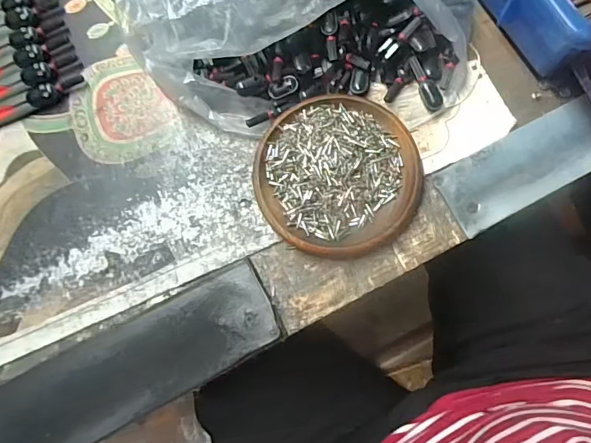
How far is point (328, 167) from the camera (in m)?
0.303
